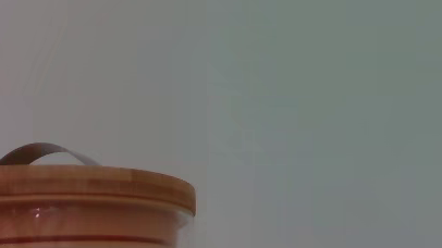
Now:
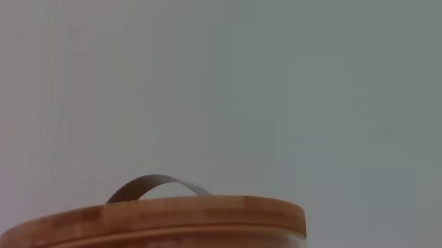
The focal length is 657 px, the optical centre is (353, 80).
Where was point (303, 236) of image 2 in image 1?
[191, 213]
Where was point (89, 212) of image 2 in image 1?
out of view
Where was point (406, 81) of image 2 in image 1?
[307, 70]
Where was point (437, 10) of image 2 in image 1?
[342, 5]
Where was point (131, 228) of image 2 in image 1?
[12, 193]
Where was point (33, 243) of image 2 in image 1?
out of view
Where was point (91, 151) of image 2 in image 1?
out of view
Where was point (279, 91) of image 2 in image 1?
[181, 70]
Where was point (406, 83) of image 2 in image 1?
[307, 72]
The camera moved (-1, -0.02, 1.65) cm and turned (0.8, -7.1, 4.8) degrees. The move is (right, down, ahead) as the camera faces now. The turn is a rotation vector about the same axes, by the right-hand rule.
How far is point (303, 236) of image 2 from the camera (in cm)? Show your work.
In image 1: (191, 213)
Lens distortion: small
Without the rotation = (191, 213) rotated by (-0.8, 7.1, -4.8) degrees = (287, 229)
Disparity in x = 287 − 303 = -16 px
Pixels from centre = 287 − 353 = -66 px
Depth = (focal length × move right − pixels from centre × move ahead) ÷ disparity = (657 × (-1) − (-66) × 1.65) ÷ (-16) = (-657 − (-108.9)) ÷ (-16) = -548.1 ÷ (-16) = 34.3 cm
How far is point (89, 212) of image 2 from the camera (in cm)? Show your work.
In image 1: out of view, so can't triangulate
Depth ≈ 27.9 cm
